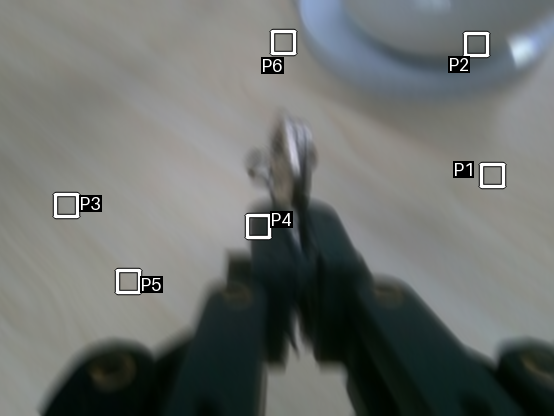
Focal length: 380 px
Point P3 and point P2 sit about 24.9 cm from each other.
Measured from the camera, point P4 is 9.5 cm away.
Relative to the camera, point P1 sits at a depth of 21.1 cm.
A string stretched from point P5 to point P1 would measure 20.6 cm.
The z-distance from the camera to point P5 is 19.9 cm.
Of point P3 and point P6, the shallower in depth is point P3.
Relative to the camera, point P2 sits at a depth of 19.9 cm.
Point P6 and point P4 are 21.8 cm apart.
